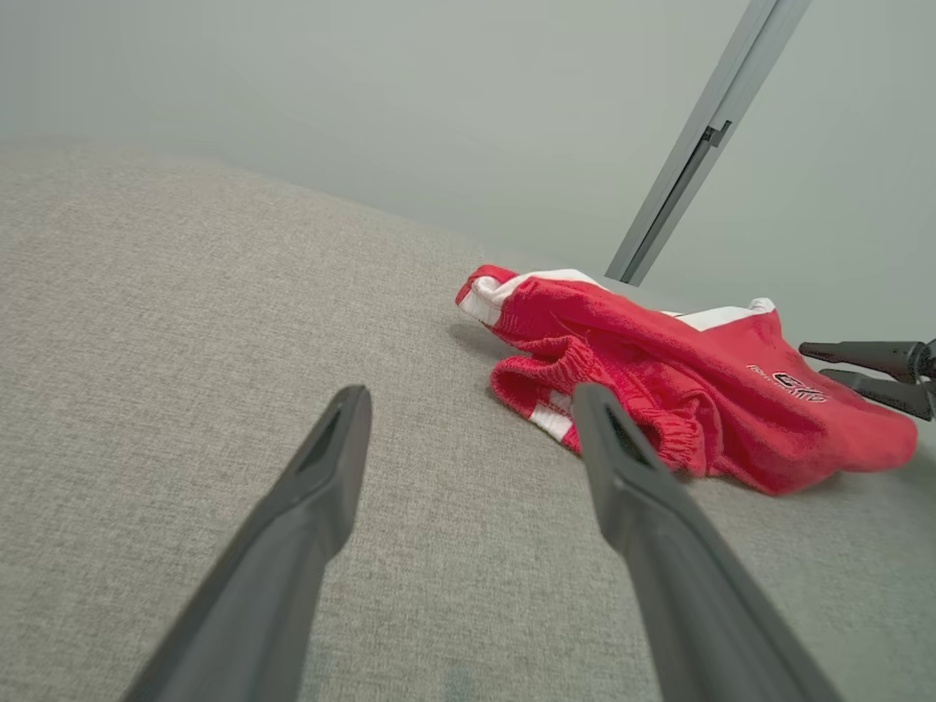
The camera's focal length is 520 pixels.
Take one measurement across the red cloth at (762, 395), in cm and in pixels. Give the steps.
Actual span ≈ 24.5 cm
Edges: (498, 336), (916, 430)
Span in pixels = √((916 - 498)² + (430 - 336)²) = 428 px
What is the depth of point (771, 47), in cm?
61.9
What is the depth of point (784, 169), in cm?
70.2
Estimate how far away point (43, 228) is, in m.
0.273
